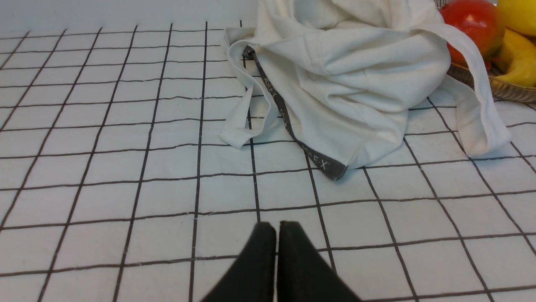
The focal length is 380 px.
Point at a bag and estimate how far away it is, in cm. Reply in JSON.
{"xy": [356, 84], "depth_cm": 33.5}
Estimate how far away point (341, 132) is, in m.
0.332
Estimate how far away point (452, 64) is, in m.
0.377
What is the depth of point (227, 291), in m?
0.077
